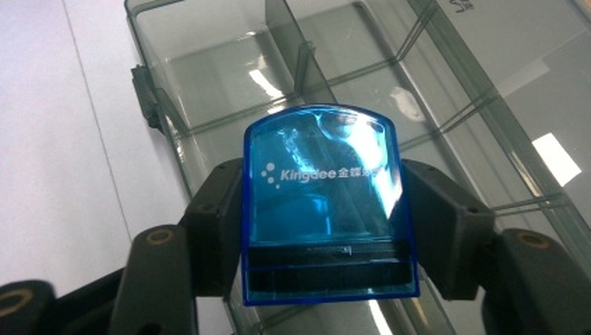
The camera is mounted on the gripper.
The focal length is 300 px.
how far away is pixel x=296, y=233 from pixel x=138, y=172
(in millimeters)
106
Which is the closer of the two, pixel x=223, y=205 or pixel x=138, y=172?
pixel x=223, y=205
Based on this photo, what's the distance between pixel x=183, y=166 and pixel x=365, y=143, in millimeters?
98
Work out how far pixel x=296, y=233 is from the camera's viewpoint. (in millimeters)
78
closer one? pixel x=365, y=143 / pixel x=18, y=314
pixel x=18, y=314
Need depth of pixel x=183, y=166 from the camera. (in millimeters)
148
